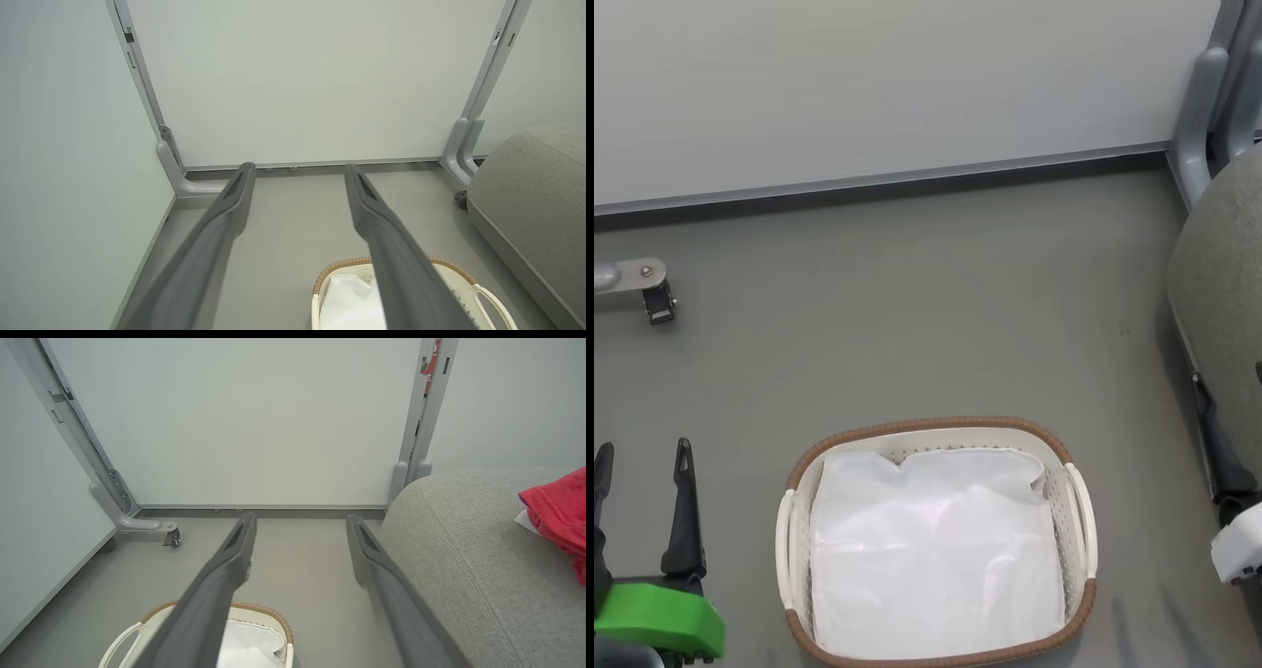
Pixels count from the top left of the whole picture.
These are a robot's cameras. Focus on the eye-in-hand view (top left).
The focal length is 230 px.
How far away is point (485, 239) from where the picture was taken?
0.57 metres

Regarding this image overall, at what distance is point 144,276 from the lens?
1.748 ft

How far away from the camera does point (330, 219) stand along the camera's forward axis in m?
0.68

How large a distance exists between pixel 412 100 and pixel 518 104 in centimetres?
39.0

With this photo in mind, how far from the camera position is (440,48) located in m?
0.60

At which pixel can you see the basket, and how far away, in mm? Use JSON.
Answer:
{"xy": [458, 270], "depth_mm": 395}

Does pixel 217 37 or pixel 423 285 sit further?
pixel 217 37

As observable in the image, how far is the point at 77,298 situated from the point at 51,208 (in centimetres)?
14.6

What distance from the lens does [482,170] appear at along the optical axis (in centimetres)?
56.2

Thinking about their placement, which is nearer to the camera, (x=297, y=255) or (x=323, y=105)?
(x=297, y=255)

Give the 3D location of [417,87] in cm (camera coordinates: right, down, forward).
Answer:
(36.6, -20.8, 65.9)

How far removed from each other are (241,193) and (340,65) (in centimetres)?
60.1

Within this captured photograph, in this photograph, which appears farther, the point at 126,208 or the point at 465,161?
the point at 465,161

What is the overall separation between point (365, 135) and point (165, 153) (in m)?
0.59

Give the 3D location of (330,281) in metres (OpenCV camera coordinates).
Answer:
(0.066, 0.225, 0.403)

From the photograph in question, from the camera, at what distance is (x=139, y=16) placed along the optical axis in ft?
1.64

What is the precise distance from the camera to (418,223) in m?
0.67

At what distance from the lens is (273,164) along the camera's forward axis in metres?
0.78
